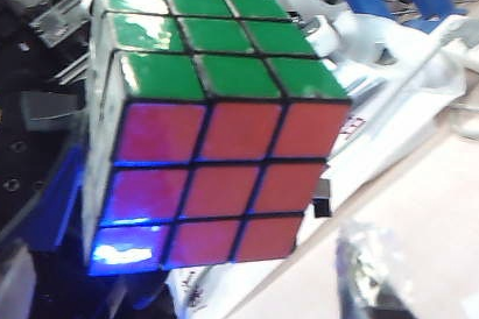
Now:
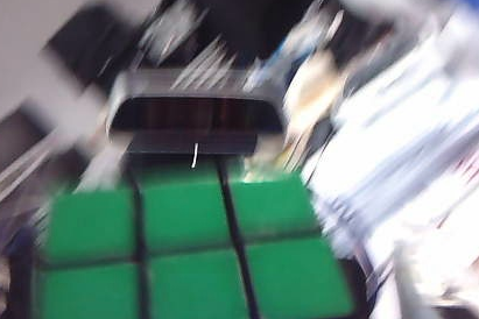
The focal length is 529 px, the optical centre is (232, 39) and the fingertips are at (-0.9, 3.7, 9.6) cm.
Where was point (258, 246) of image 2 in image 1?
[251, 21]
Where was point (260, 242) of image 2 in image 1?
[252, 20]
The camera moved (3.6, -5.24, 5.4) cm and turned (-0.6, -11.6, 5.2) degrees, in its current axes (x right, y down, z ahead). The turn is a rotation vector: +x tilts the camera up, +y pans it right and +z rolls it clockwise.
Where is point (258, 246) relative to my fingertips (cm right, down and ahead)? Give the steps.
Same point in image 1: (251, 21)
Lens distortion: small
With the camera's turn undone = (251, 21) rotated by (0.6, 11.6, -5.2) degrees = (358, 8)
Parallax in y = 8 - 246 = -238 px
Pixels from centre = 8 - 39 = -31 px
Depth = (focal length * move down - pixels from centre * move ahead) / parallax = (529 * (-5.24) - (-31) * 5.4) / (-238) = (-2771.96 - (-167.4)) / (-238) = -2604.56 / (-238) = 10.9 cm
Right of the camera = (x - centre x) * depth / focal length = (258 - 232) * 10.9 / 529 = 0.5 cm
Down from the camera = (y - centre y) * depth / focal length = (246 - 39) * 10.9 / 529 = 4.3 cm
From the fingertips = (right, down, depth) - fingertips = (0.5, 4.3, 10.9) - (-0.9, 3.7, 9.6) = (1.4, 0.6, 1.3) cm
Is that point where the fingertips would close? maybe
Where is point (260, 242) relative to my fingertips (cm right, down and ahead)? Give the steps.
Same point in image 1: (252, 20)
Lens distortion: small
With the camera's turn undone = (252, 20) rotated by (0.6, 11.6, -5.2) degrees = (359, 7)
Parallax in y = 7 - 242 = -235 px
Pixels from centre = 7 - 39 = -32 px
Depth = (focal length * move down - pixels from centre * move ahead) / parallax = (529 * (-5.24) - (-32) * 5.4) / (-235) = (-2771.96 - (-172.8)) / (-235) = -2599.16 / (-235) = 11.1 cm
Right of the camera = (x - centre x) * depth / focal length = (260 - 232) * 11.1 / 529 = 0.6 cm
Down from the camera = (y - centre y) * depth / focal length = (242 - 39) * 11.1 / 529 = 4.3 cm
From the fingertips = (right, down, depth) - fingertips = (0.6, 4.3, 11.1) - (-0.9, 3.7, 9.6) = (1.5, 0.6, 1.5) cm
Is that point where the fingertips would close? maybe
